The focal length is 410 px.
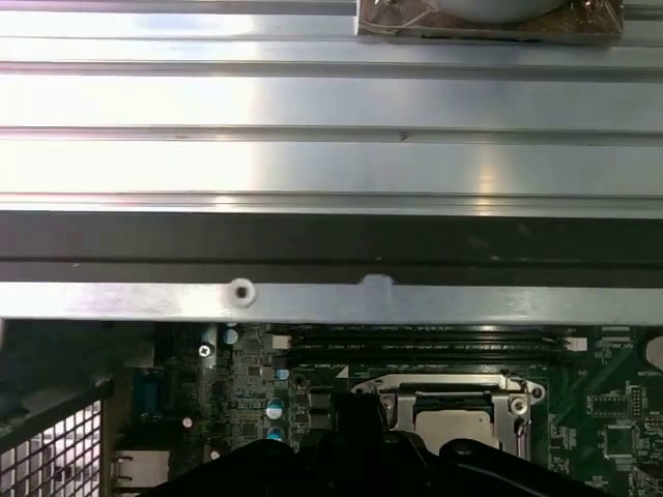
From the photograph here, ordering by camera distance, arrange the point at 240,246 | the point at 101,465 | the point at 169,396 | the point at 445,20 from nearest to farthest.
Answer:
the point at 240,246 → the point at 101,465 → the point at 169,396 → the point at 445,20

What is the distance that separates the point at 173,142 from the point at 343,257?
0.212m

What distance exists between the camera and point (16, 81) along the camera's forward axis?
242 mm

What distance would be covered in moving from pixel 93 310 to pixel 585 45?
30.4cm

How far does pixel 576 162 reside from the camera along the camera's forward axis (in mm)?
249

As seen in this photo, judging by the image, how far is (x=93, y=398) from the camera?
0.172m

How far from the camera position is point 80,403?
163 mm

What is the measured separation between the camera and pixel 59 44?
0.804 ft

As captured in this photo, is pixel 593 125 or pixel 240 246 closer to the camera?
pixel 240 246

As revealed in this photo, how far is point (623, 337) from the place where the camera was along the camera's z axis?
21.9cm

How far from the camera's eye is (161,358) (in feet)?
0.674

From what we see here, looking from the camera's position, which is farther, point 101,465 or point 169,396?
point 169,396

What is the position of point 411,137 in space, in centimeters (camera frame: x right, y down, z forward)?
(5.1, -7.1, 25.1)

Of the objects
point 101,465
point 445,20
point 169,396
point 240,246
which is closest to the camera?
point 240,246

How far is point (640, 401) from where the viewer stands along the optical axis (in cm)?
21.8

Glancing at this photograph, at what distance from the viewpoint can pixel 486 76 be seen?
0.252 m

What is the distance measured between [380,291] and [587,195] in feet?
0.771

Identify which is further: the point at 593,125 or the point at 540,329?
the point at 593,125

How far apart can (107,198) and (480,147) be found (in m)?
0.226

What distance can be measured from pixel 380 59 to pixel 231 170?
0.372 feet

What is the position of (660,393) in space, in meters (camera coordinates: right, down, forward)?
(0.178, 0.076, 0.218)

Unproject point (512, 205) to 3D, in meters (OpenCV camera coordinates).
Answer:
(0.111, -0.029, 0.249)

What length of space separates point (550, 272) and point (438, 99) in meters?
0.208
